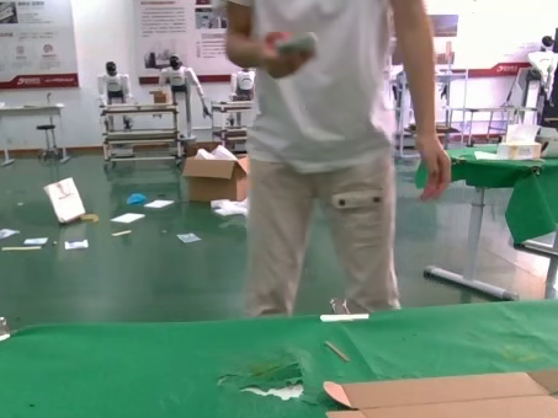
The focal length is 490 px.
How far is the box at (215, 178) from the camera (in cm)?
474.9
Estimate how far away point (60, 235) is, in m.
3.860
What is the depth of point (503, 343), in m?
0.672
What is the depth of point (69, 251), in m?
3.507
